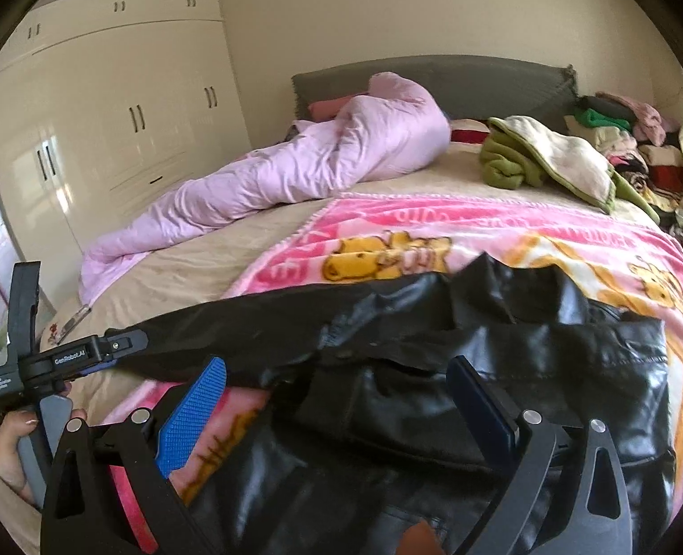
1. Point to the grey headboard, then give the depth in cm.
(x=472, y=79), 130 cm
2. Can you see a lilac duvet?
Yep.
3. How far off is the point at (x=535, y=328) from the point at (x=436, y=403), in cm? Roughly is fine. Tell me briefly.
Around 14 cm.
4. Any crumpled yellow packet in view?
Nope.
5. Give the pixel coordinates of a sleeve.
(x=231, y=333)
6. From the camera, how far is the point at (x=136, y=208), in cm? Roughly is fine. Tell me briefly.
Looks like 152 cm.
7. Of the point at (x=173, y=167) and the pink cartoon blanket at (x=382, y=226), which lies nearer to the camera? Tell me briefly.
Should be the pink cartoon blanket at (x=382, y=226).
